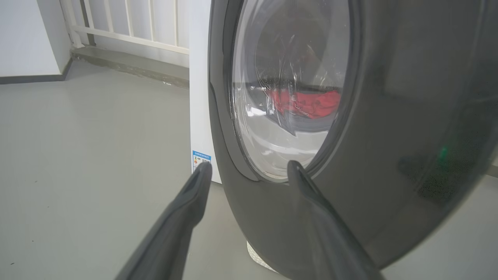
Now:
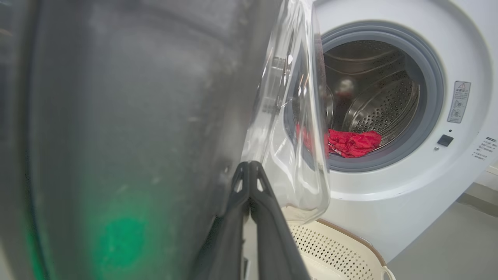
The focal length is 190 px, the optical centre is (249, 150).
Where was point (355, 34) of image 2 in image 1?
out of view
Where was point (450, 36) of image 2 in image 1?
out of view
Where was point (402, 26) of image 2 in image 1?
out of view
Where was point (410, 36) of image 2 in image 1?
out of view
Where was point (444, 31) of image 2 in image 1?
out of view
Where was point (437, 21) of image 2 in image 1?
out of view
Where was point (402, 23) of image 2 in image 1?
out of view
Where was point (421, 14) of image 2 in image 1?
out of view
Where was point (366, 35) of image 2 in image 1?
out of view
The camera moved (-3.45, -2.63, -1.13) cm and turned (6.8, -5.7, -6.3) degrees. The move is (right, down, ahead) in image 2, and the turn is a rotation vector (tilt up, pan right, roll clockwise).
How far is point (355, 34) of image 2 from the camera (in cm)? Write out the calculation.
Match in image 1: out of view, so can't triangulate
Depth: about 38.2 cm
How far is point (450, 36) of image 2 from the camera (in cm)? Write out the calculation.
Match in image 1: out of view, so can't triangulate
Depth: about 32.8 cm
